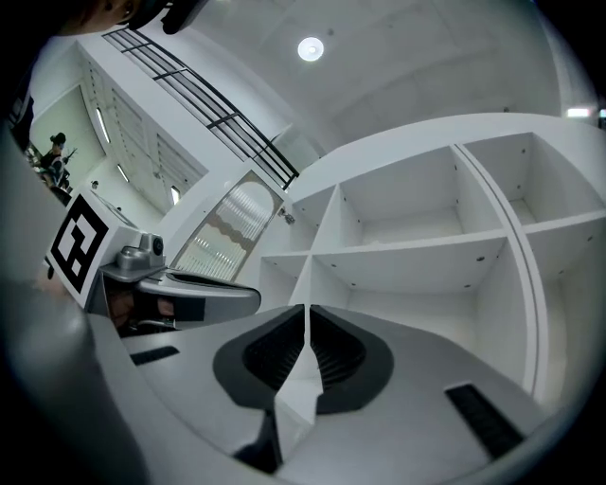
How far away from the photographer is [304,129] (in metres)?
3.627

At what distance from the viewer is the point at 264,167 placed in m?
2.363

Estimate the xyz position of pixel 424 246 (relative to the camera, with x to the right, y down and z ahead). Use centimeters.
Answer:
(19.3, 1.5, 19.1)

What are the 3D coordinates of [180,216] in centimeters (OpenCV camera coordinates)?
(-129.8, -21.8, 120.4)

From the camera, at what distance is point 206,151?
1.438 m

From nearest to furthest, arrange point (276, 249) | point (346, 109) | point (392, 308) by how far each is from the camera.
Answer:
point (392, 308)
point (276, 249)
point (346, 109)

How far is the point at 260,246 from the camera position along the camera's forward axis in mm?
567

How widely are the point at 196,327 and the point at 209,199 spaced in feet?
1.618

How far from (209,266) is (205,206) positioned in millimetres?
212

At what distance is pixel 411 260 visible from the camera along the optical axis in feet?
0.761

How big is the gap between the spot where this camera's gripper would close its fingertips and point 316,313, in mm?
21

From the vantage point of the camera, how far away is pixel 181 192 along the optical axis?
7.705 feet

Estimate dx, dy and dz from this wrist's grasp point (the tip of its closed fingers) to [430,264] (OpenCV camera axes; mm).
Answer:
(244, -1, 111)

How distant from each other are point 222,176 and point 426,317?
2.095 metres

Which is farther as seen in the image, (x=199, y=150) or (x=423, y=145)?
(x=199, y=150)

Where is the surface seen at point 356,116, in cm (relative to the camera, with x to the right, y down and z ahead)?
(133.4, -314.8, 292.7)

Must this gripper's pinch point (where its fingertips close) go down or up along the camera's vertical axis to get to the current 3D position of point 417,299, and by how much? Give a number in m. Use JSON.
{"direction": "down", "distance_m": 0.123}

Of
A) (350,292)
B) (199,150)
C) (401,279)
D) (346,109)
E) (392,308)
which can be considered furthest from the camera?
(346,109)

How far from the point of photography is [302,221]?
0.748 m

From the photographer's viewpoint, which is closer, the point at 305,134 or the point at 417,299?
the point at 417,299

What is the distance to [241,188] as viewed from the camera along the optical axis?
54.2cm

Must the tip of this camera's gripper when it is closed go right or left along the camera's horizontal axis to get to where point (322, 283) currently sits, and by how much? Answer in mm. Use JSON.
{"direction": "right", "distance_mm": 54}

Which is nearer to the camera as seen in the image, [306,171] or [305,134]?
[306,171]

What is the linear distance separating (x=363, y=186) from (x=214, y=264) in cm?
59.8

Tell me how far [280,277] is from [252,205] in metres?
0.332

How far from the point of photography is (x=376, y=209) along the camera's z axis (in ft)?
1.800

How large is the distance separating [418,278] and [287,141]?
4317 millimetres
